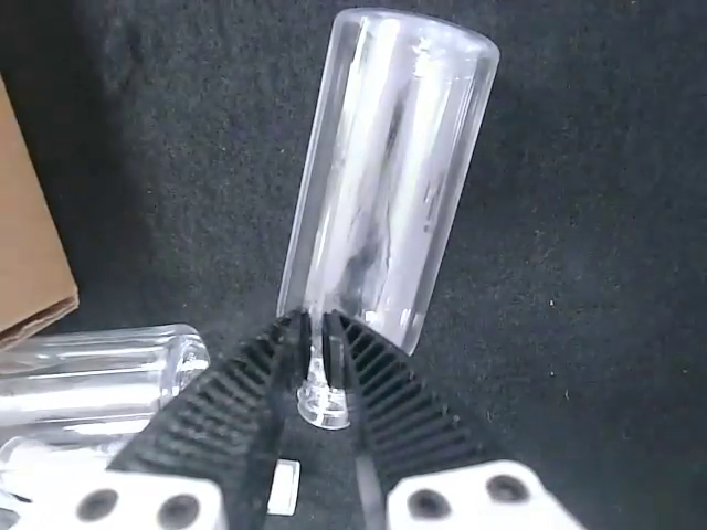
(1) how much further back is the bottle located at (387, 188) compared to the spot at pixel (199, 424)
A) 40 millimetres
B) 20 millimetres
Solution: A) 40 millimetres
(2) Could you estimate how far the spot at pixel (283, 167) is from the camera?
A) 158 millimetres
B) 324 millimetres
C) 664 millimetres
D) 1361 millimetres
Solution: A) 158 millimetres
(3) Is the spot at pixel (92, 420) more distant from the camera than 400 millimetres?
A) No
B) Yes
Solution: A) No
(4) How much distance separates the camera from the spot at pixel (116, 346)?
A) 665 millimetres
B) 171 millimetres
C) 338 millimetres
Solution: B) 171 millimetres
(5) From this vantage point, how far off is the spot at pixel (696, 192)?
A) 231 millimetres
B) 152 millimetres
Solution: B) 152 millimetres
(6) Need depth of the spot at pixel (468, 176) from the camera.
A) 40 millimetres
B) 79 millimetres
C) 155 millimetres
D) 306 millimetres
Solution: C) 155 millimetres
